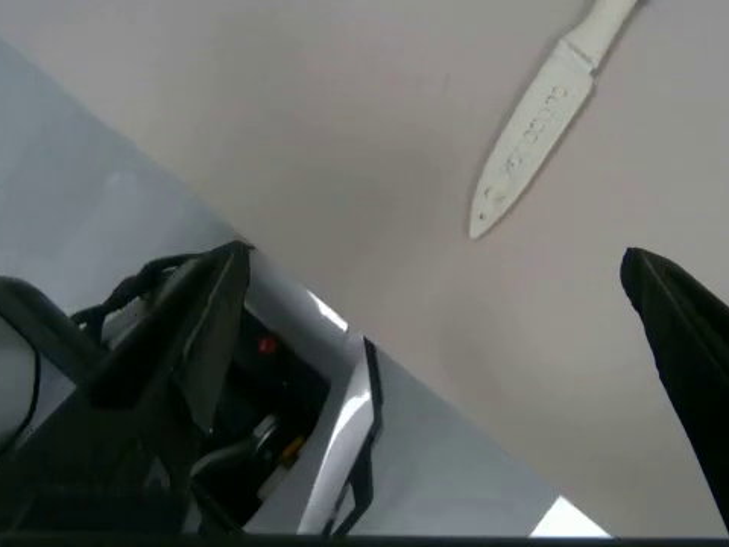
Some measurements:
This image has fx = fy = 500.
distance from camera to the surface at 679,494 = 23.8 cm
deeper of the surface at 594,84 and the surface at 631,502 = the surface at 594,84
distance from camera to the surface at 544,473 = 25.5 cm
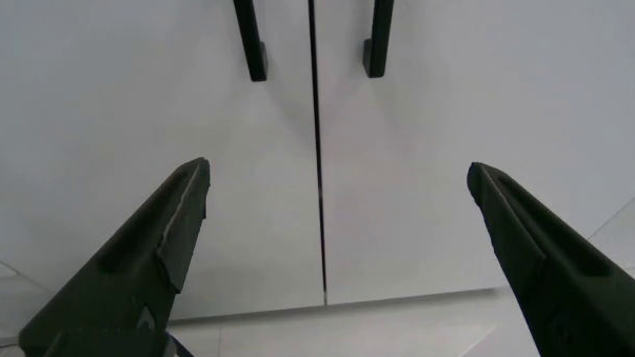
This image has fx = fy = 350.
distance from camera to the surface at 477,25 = 21.4 cm
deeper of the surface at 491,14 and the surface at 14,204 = the surface at 14,204
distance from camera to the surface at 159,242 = 8.3 cm
